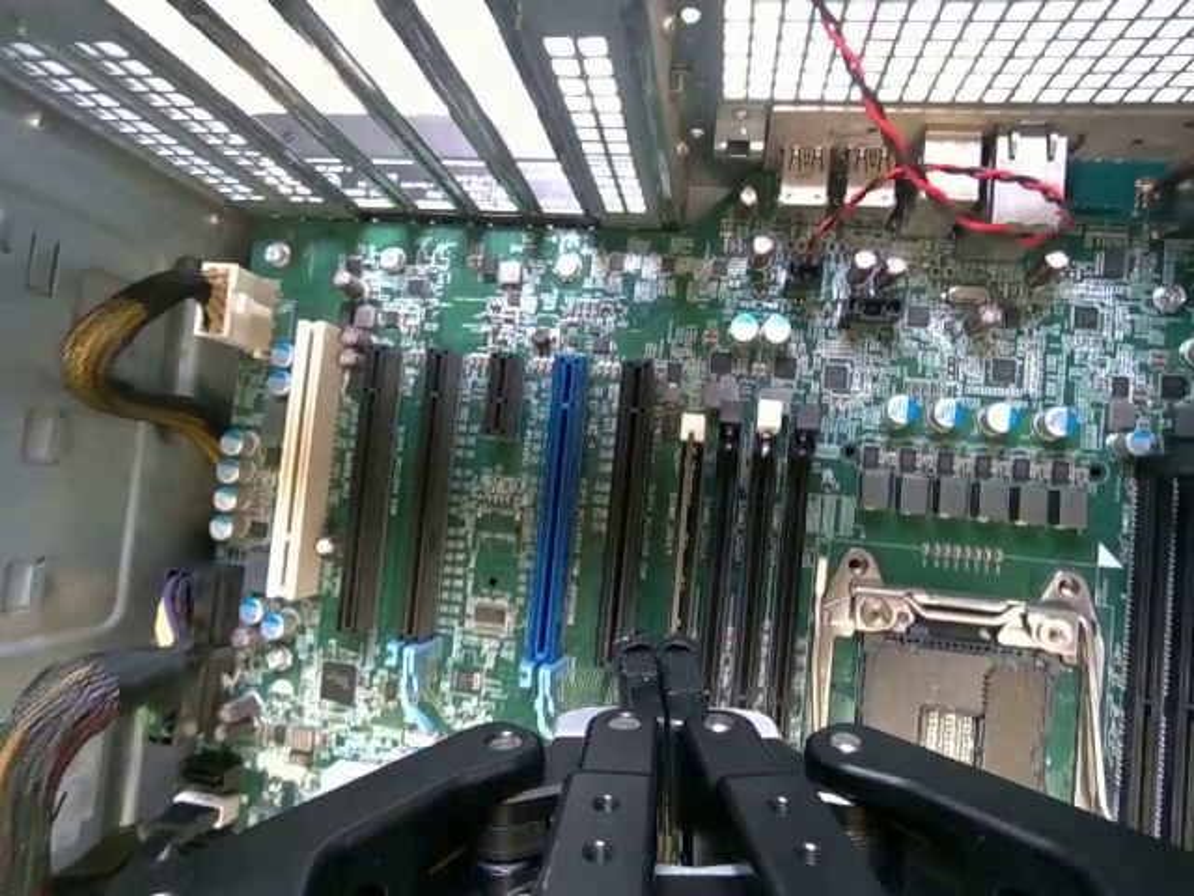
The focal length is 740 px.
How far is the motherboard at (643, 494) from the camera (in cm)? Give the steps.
Real size ≈ 27.2 cm
Opposite edges: (215, 498), (1138, 490)
Size in pixels = √((1138 - 215)² + (498 - 490)²) = 923 px
Distance = focal length × real size / size in pixels = 740 × 27.2 / 923 = 21.8 cm
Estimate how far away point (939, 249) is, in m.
0.211
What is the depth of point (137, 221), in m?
0.209
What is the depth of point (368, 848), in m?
0.082
